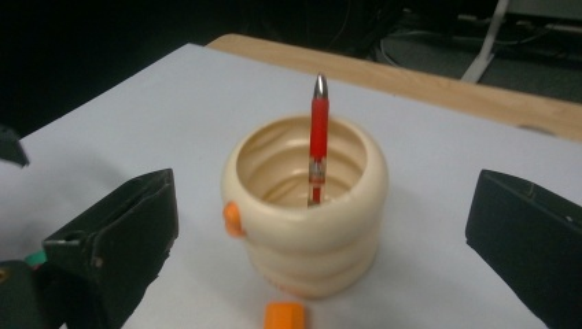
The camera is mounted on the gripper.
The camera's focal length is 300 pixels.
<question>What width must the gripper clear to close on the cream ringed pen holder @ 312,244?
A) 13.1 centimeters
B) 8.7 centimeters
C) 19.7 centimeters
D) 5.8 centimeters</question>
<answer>B)</answer>
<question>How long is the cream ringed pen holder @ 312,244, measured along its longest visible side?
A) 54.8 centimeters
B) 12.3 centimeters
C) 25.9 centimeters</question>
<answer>B)</answer>
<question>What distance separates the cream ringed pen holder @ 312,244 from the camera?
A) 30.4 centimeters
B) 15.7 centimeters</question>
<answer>B)</answer>
